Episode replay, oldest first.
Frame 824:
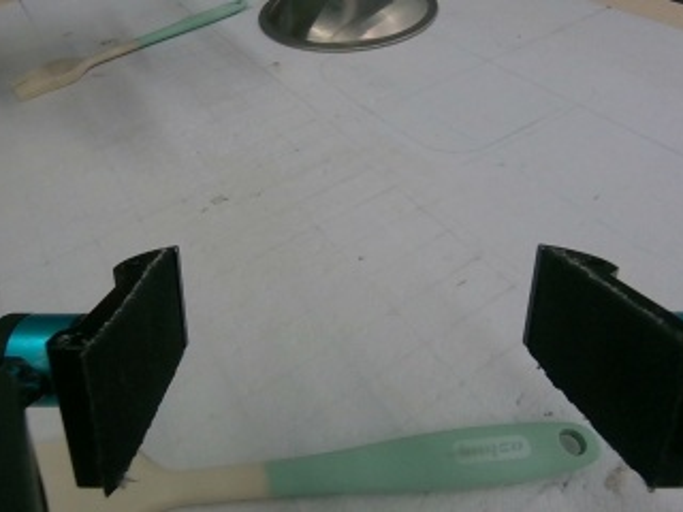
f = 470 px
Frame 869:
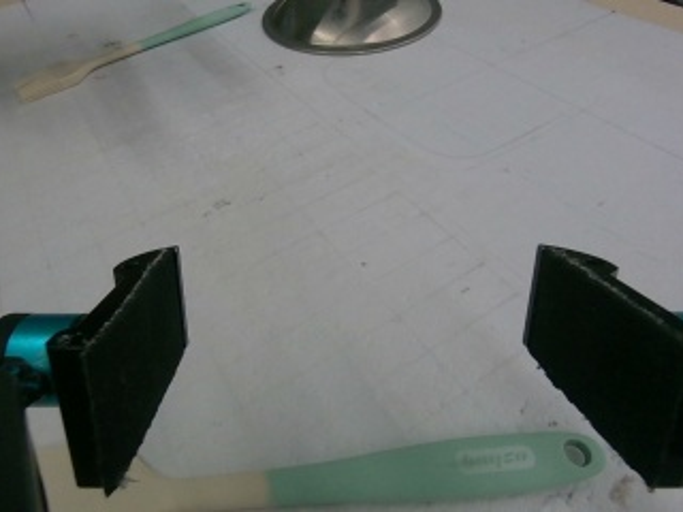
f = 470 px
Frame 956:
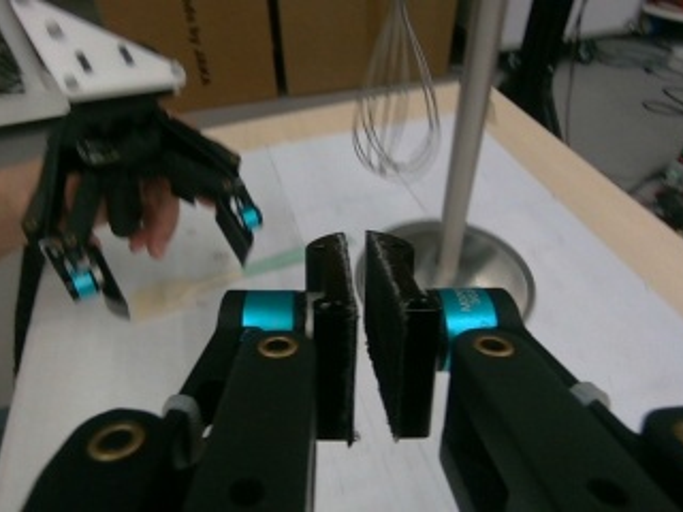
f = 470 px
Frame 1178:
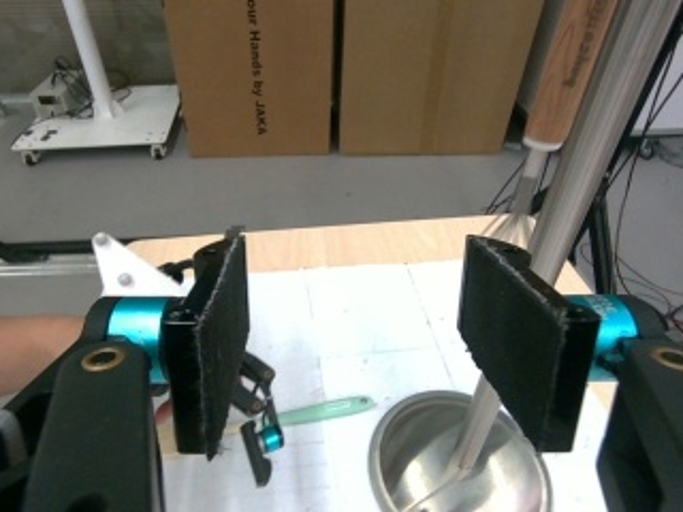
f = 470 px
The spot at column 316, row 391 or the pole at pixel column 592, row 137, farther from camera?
the spot at column 316, row 391
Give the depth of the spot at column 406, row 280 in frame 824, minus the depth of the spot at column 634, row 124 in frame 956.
-156.0 centimetres
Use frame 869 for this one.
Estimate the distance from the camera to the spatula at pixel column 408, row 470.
14.4 centimetres
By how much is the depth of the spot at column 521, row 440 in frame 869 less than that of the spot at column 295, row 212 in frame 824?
8.3 centimetres
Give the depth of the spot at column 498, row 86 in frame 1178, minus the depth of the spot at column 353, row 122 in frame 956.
127.4 centimetres
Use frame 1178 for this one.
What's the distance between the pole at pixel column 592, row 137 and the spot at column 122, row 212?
175.7 centimetres
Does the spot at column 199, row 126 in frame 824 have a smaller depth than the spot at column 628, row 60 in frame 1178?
no
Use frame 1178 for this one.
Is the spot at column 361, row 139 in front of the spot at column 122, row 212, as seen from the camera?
no
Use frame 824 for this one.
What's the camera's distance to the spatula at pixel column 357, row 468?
14.6 centimetres
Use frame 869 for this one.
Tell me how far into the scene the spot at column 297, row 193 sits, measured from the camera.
24.2 centimetres
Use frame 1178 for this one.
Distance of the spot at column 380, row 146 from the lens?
203.0 centimetres
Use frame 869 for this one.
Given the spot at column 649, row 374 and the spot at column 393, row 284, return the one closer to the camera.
the spot at column 649, row 374
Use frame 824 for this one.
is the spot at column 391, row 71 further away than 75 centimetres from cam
no
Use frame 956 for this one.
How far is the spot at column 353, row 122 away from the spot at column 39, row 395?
47.4 centimetres
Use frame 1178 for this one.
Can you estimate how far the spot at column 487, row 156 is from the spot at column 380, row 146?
47.0 centimetres
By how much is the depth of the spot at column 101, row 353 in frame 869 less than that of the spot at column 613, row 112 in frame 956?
177.0 centimetres
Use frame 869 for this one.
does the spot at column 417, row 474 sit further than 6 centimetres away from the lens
yes
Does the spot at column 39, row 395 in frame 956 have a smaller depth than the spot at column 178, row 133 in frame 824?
no
